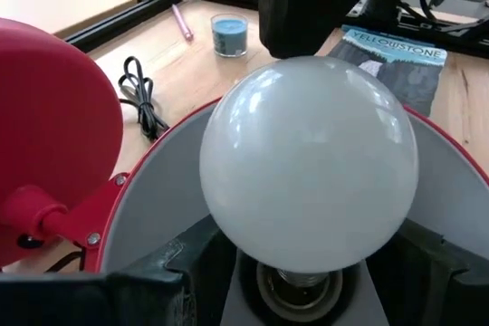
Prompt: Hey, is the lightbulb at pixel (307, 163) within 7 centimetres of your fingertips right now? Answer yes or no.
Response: yes

